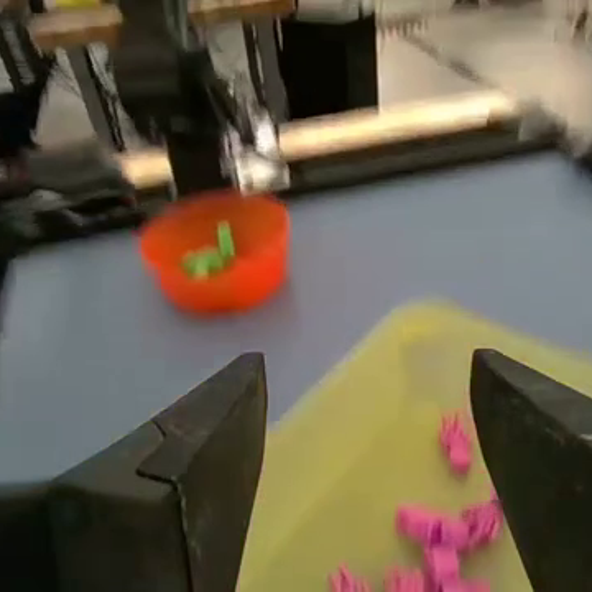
### How far is it from the tiny pink plastic skeleton at (456, 441) over to the yellow tray at (354, 457)?
roughly 2.1 inches

### From this photo, how wide is the orange bowl?
I'd put it at 4.5 inches.

### which one closer to camera, the tiny pink plastic skeleton at (456, 441) or the orange bowl?
The tiny pink plastic skeleton is nearer the lens.

